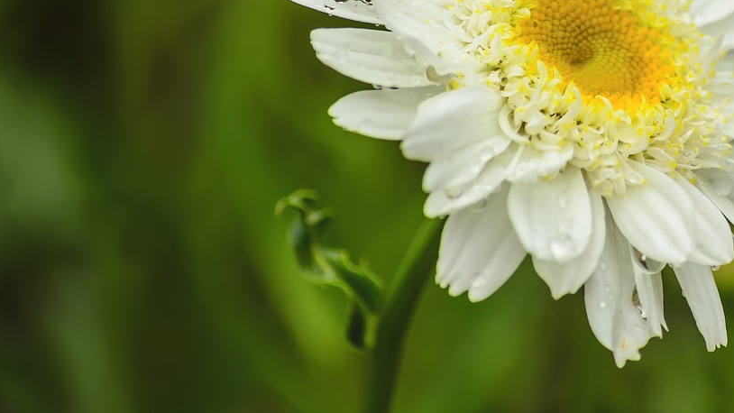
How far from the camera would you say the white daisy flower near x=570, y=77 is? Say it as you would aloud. Eighteen centimetres
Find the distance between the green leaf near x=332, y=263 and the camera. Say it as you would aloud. Seventeen centimetres
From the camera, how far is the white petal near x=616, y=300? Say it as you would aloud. Seventeen centimetres
